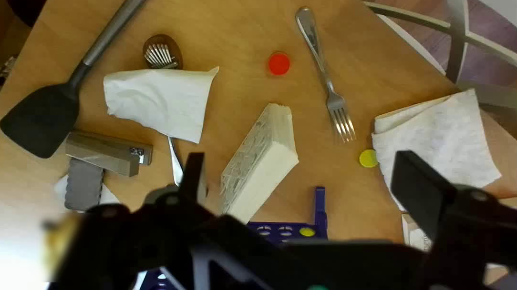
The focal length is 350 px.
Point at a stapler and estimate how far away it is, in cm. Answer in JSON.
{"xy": [109, 152], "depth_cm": 55.9}
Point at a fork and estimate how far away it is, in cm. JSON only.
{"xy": [326, 76], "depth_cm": 52.2}
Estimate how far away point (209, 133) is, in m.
0.58
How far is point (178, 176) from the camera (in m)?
0.61
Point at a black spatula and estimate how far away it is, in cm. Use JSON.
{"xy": [42, 118], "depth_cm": 56.0}
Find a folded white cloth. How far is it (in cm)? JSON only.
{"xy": [438, 137], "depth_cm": 52.4}
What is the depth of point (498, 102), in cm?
53.8
